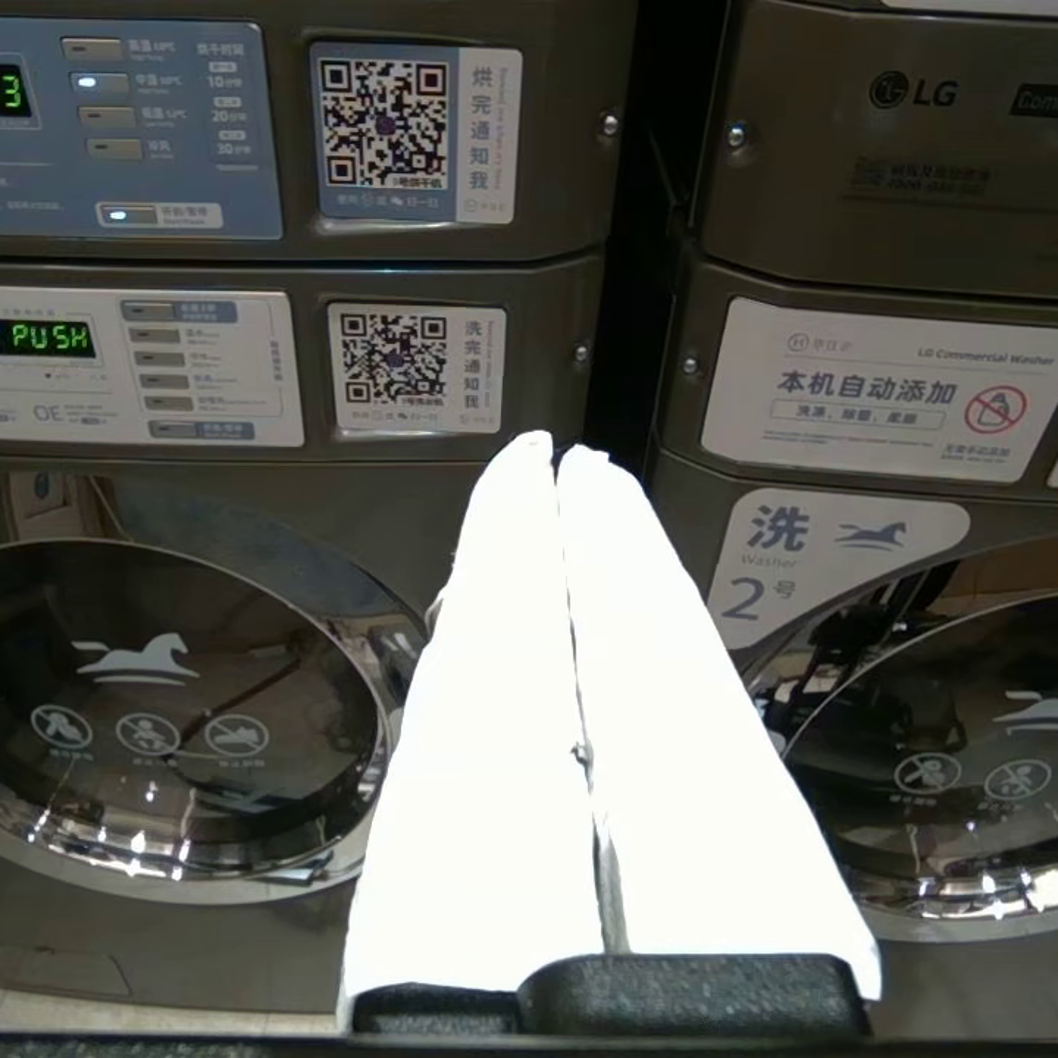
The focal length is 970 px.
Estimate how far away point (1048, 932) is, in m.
0.93
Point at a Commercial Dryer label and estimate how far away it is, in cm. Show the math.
Pixel: (873, 394)
Opposite edges: (715, 377), (1053, 410)
Span in pixels = sqrt((1053 - 715)^2 + (410 - 377)^2) = 340 px
True span ≈ 19.4 cm
Depth = focal length * true span / span in pixels = 970 * 19.4 / 340 = 55.3 cm
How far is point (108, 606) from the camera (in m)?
0.73
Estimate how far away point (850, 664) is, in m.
0.71
